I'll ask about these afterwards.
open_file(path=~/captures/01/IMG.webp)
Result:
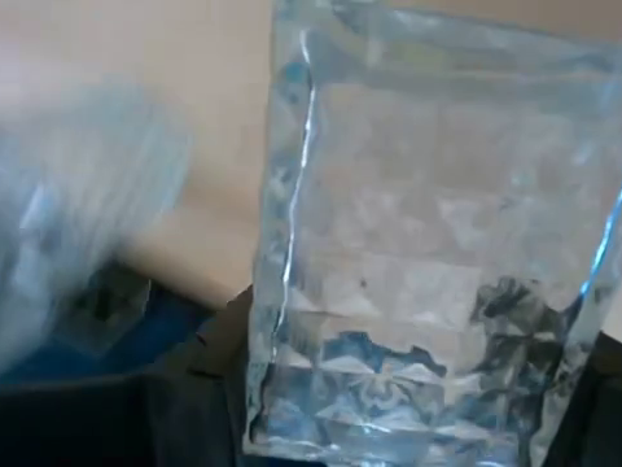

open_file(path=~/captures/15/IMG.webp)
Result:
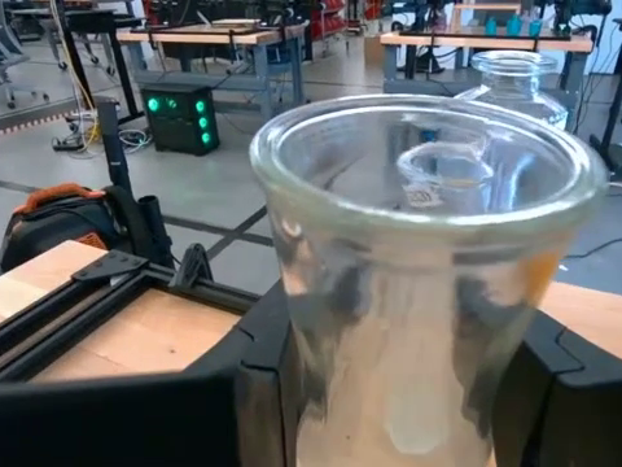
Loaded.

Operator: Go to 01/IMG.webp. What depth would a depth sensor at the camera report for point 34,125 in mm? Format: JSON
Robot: {"answer_mm": 272}
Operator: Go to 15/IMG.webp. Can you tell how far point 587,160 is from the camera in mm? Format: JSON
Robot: {"answer_mm": 62}
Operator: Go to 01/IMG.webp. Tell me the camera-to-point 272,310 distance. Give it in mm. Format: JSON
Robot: {"answer_mm": 71}
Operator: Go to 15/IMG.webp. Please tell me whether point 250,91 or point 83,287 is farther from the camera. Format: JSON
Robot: {"answer": "point 250,91"}
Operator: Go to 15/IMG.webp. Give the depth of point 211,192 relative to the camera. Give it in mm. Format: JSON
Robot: {"answer_mm": 2593}
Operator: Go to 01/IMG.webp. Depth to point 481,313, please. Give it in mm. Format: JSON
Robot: {"answer_mm": 67}
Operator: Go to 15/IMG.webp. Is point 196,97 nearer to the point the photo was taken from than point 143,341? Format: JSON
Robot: {"answer": false}
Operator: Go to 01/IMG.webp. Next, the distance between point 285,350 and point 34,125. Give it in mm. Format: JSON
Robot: {"answer_mm": 274}
